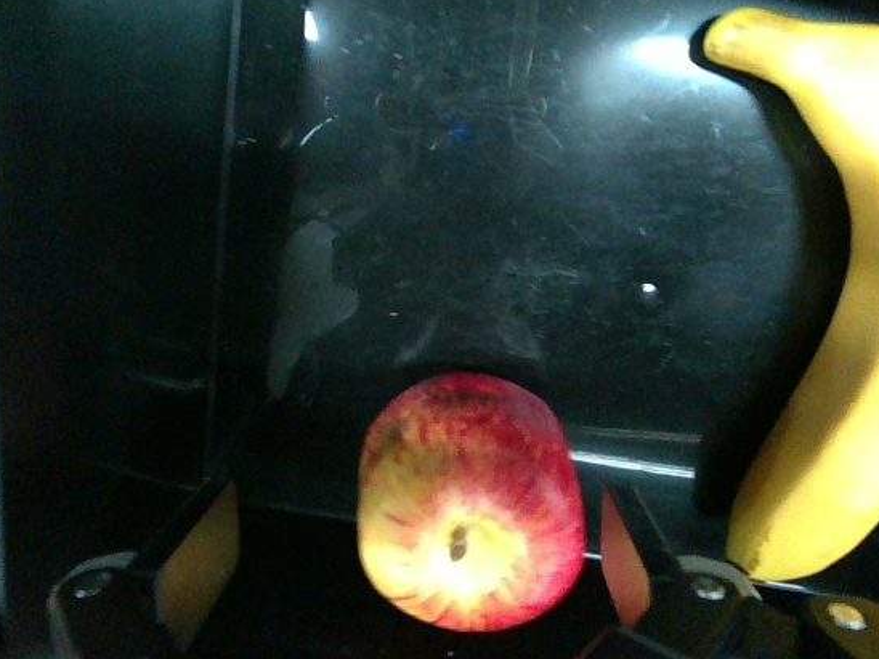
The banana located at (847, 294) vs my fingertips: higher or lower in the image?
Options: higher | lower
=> higher
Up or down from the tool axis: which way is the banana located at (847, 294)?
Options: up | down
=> up
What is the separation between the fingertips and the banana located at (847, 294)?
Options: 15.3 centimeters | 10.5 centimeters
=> 15.3 centimeters
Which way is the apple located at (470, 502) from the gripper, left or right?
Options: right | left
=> right
